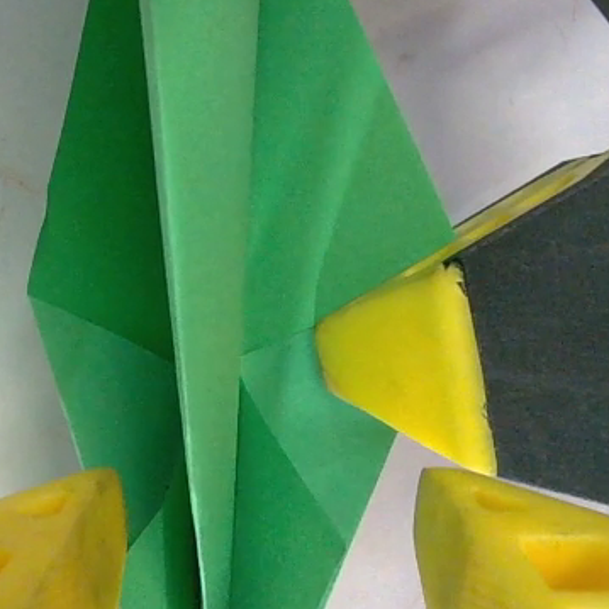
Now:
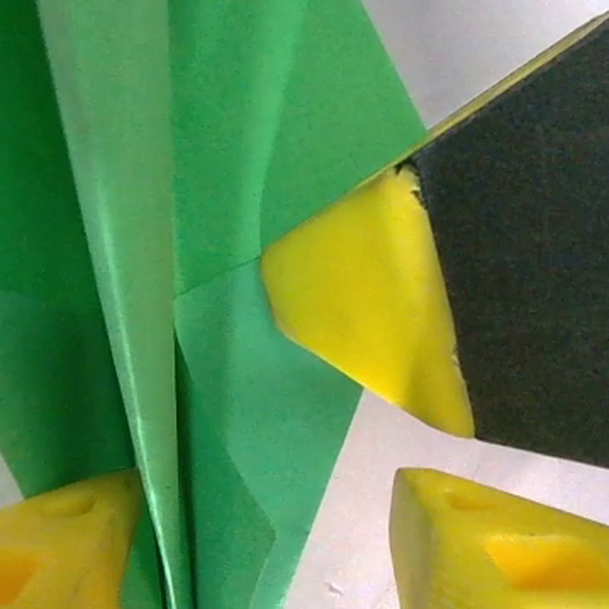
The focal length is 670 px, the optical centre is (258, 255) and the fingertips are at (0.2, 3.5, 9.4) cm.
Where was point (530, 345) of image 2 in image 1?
[542, 403]
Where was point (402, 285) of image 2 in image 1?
[444, 353]
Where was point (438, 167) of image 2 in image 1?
[478, 265]
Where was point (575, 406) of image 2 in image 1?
[576, 452]
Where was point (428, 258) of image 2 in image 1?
[466, 333]
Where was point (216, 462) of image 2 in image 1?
[263, 499]
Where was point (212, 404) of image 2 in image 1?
[267, 447]
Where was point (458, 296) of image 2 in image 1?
[489, 363]
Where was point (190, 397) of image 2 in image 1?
[249, 440]
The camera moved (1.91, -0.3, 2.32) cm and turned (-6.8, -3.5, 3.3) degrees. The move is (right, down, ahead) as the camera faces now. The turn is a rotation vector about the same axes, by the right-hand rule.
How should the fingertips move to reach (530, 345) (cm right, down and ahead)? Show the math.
Same point in image 1: (542, 403)
Lens distortion: small
With the camera's turn undone = (542, 403) rotated by (6.8, 3.5, -3.3) degrees = (592, 307)
Shift in x = 592 - 530 = 62 px
Pixels from centre = 592 - 258 = 334 px
Depth = (focal length · move right - pixels from centre · move ahead) / shift = (670 · 1.91 - 334 · 2.32) / 62 = (1279.7 - 774.88) / 62 = 504.82 / 62 = 8.1 cm
Right of the camera = (x - centre x) · depth / focal length = (530 - 258) · 8.1 / 670 = 3.3 cm
Down from the camera = (y - centre y) · depth / focal length = (345 - 255) · 8.1 / 670 = 1.1 cm
Offset = (right, down, depth) - fingertips = (3.3, 1.1, 8.1) - (0.2, 3.5, 9.4) = (3.1, -2.4, -1.3) cm
Would the fingertips close on that exact spot? no
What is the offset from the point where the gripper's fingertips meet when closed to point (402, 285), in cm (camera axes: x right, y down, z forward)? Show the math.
Same point in image 1: (444, 353)
Lens distortion: small
With the camera's turn undone = (444, 353) rotated by (6.8, 3.5, -3.3) degrees = (490, 262)
Shift in x = 490 - 402 = 88 px
Pixels from centre = 490 - 258 = 232 px
Depth = (focal length · move right - pixels from centre · move ahead) / shift = (670 · 1.91 - 232 · 2.32) / 88 = (1279.7 - 538.24) / 88 = 741.46 / 88 = 8.4 cm
Right of the camera = (x - centre x) · depth / focal length = (402 - 258) · 8.4 / 670 = 1.8 cm
Down from the camera = (y - centre y) · depth / focal length = (285 - 255) · 8.4 / 670 = 0.4 cm
Offset = (right, down, depth) - fingertips = (1.8, 0.4, 8.4) - (0.2, 3.5, 9.4) = (1.6, -3.1, -1.0) cm
Would the fingertips close on that exact spot? no
